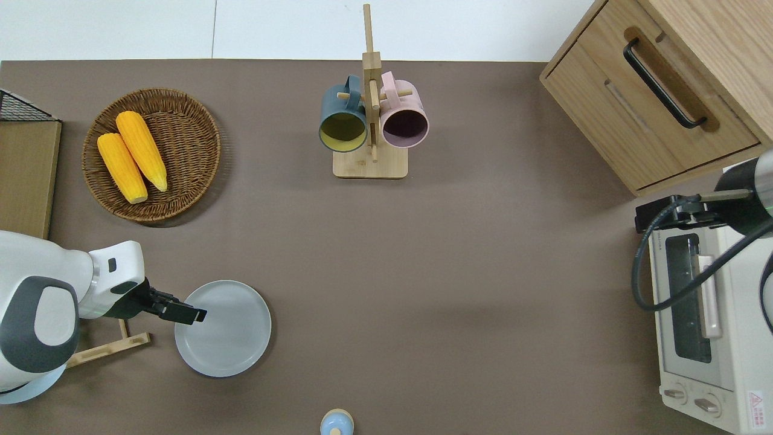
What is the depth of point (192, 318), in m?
0.685
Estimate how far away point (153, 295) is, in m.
0.663
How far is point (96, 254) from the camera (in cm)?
58.7
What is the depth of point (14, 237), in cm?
49.3
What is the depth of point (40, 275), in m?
0.498
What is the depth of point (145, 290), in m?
0.642
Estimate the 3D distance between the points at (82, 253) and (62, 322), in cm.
11.7
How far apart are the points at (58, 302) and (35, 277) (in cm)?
3.7
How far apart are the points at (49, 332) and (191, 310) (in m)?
0.218
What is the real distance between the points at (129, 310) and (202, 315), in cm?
12.4
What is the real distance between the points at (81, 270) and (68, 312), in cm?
7.2
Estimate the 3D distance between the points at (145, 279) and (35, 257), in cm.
16.7
